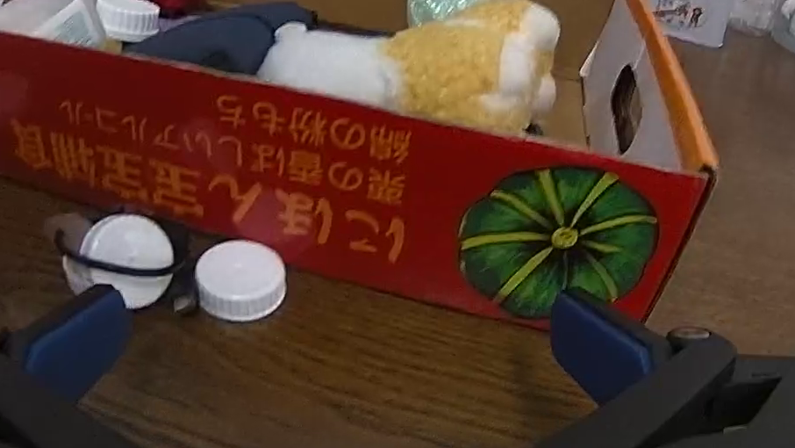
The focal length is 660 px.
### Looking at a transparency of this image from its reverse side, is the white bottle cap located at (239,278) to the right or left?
right

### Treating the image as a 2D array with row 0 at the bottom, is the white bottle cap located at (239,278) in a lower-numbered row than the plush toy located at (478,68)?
yes

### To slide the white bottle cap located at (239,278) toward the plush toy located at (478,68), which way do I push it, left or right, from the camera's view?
right

